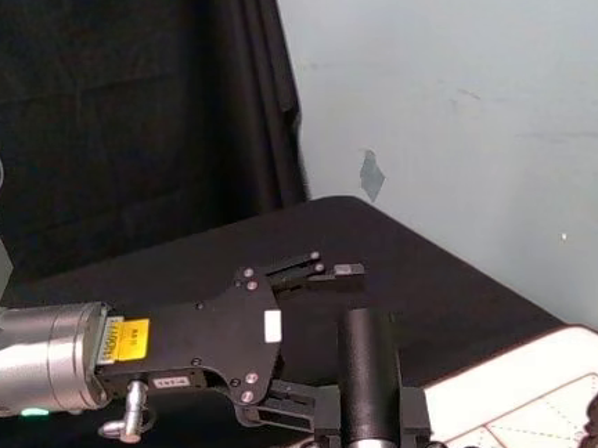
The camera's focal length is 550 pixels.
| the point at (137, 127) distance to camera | 88.9 cm |
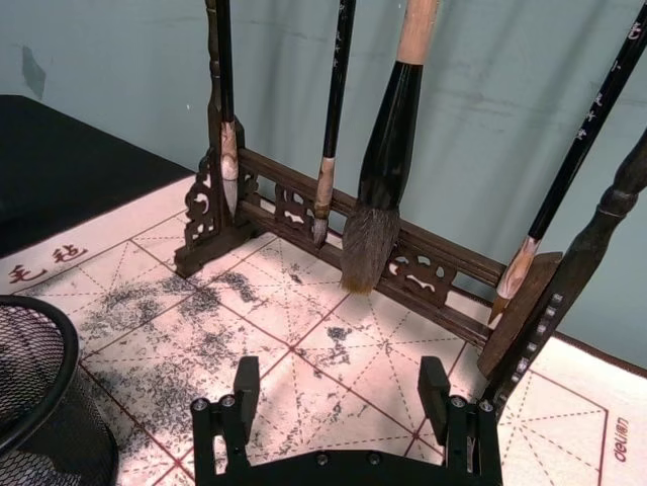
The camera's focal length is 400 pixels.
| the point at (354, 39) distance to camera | 31.7 cm |
